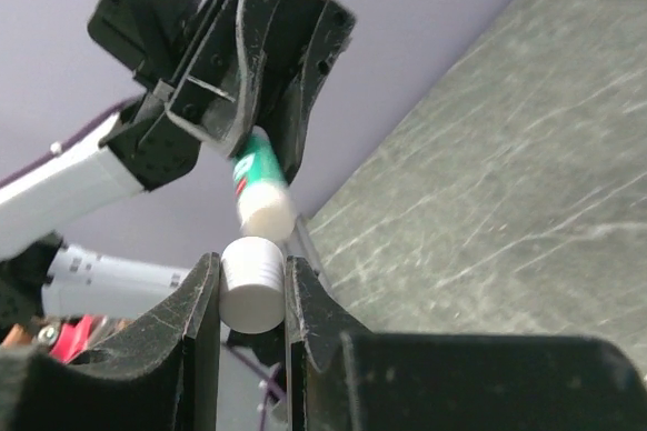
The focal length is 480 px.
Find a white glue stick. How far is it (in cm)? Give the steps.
Position in the image: (251, 257)
Endpoints: (251, 237), (251, 333)
Size in pixels = 333 - 237 = 96 px
Real size ~ 2.9 cm
Depth = focal length * real size / size in pixels = 480 * 2.9 / 96 = 14.5 cm
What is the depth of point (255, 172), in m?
0.18
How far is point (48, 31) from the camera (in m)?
0.67
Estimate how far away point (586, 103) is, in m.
0.50
